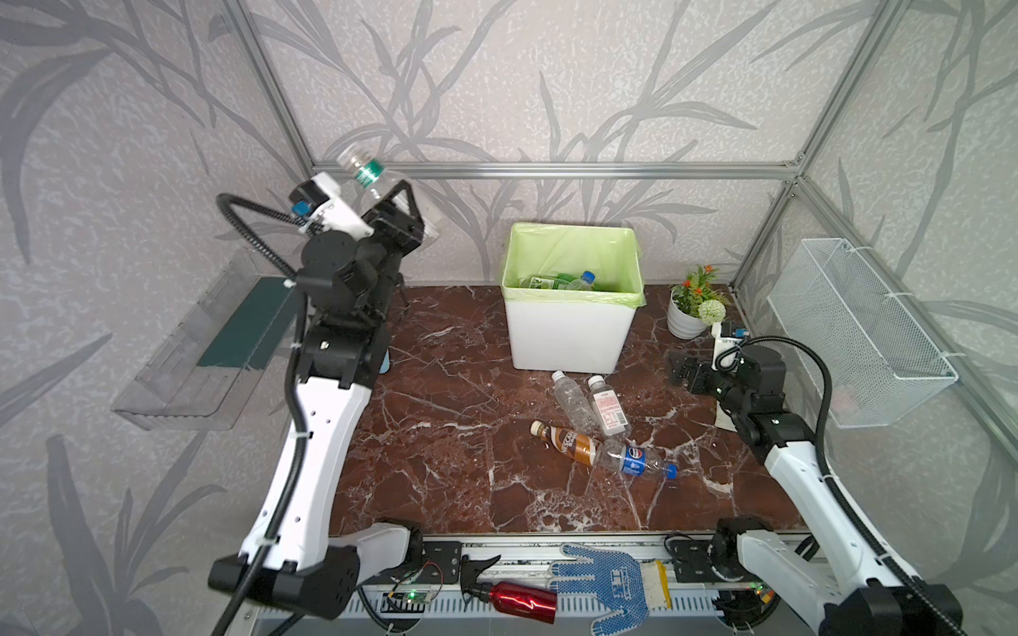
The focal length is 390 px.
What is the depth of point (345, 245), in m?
0.411
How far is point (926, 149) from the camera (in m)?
0.686
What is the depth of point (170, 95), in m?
0.616
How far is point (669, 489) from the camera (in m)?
0.843
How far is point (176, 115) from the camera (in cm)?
62.6
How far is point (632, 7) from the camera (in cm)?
74.2
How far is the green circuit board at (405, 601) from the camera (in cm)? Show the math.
Edge pixels: (382, 601), (428, 601)
Real span ~ 8.4 cm
Span in the image = 428 - 382 = 46 px
Depth = focal length * real span / span in the image = 390 * 8.4 / 46 = 71.2 cm
